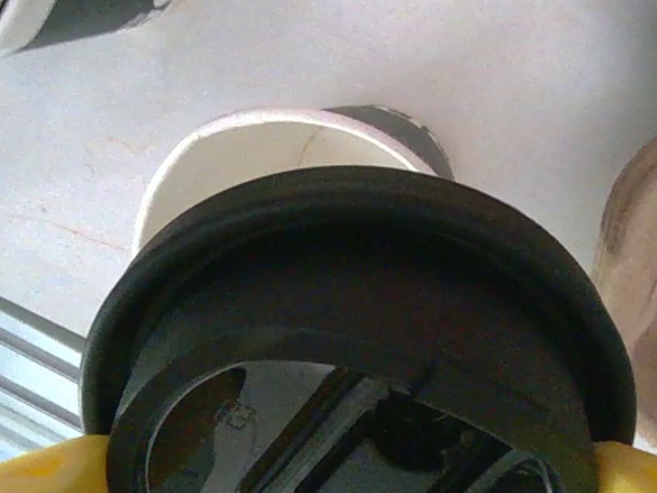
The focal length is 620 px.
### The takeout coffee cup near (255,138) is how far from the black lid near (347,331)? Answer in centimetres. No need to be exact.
8 centimetres

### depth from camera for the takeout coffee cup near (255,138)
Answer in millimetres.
141 millimetres

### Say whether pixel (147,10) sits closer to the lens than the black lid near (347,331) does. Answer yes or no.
no

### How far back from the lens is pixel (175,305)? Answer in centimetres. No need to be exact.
8 centimetres

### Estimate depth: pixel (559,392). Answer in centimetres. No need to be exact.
8 centimetres

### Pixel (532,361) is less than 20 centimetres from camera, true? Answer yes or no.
yes

